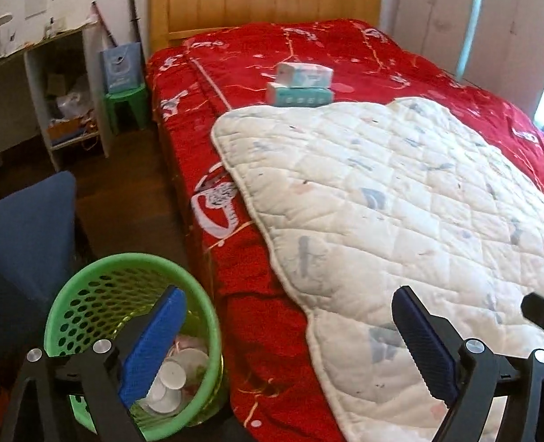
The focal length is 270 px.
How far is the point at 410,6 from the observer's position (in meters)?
1.589

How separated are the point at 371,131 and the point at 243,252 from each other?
1.258 feet

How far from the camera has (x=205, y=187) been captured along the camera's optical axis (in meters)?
0.496

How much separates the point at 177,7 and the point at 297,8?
81.4cm

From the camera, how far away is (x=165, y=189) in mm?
1179

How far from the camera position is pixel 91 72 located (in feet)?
3.399

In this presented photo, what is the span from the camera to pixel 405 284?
10.17 inches

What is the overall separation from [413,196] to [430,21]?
2.235 m

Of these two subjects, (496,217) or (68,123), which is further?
(68,123)

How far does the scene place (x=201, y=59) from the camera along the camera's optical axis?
0.944 metres

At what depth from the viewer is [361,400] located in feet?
0.681

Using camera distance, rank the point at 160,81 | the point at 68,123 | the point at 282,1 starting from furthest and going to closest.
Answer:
the point at 282,1
the point at 68,123
the point at 160,81

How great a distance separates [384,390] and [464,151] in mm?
638

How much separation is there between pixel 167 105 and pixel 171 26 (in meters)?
0.941

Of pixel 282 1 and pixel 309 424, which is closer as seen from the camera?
pixel 309 424

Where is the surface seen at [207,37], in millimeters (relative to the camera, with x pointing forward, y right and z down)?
(1251, -380, -1019)

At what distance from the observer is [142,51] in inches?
51.82

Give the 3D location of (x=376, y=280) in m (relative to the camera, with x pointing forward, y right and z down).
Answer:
(0.262, 0.107, 0.062)

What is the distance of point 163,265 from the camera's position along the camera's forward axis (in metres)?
0.363

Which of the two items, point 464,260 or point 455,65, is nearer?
point 464,260

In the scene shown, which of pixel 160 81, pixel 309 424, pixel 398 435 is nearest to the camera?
pixel 398 435

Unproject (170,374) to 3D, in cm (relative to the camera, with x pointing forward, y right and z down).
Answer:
(34.7, -15.7, 23.1)

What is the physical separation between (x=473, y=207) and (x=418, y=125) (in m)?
0.342
